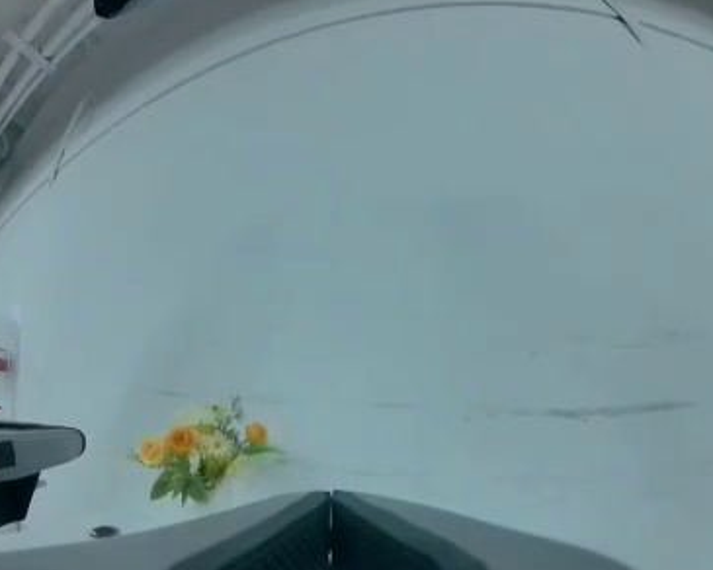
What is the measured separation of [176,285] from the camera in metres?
0.522

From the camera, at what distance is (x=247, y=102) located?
24.56 inches

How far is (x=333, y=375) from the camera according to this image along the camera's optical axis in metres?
0.404

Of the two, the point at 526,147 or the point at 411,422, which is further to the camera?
the point at 526,147

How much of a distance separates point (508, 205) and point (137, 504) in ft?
2.851

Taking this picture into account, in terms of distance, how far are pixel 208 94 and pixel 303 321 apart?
68.5cm

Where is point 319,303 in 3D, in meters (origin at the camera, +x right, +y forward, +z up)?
(-0.056, 0.442, -0.027)

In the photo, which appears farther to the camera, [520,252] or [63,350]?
[63,350]

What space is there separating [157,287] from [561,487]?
0.769 metres

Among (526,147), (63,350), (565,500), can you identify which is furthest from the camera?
(63,350)

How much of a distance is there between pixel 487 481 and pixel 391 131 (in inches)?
21.95

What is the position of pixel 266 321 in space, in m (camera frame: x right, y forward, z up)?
(-0.142, 0.453, -0.055)

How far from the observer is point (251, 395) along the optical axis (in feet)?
1.385

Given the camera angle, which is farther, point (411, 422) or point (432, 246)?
point (432, 246)

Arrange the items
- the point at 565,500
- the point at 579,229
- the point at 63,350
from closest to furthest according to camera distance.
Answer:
the point at 565,500 → the point at 579,229 → the point at 63,350

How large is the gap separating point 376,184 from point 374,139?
9.5 cm

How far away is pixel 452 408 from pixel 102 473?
75.3cm

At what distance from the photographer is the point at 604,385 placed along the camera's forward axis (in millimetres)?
315

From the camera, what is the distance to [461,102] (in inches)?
19.24

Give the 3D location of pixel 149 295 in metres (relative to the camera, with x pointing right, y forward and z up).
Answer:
(-0.427, 0.535, -0.006)

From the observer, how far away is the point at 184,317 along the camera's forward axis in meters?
0.496

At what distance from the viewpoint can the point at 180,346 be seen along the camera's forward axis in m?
0.479

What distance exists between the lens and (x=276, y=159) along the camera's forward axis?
54.6 cm
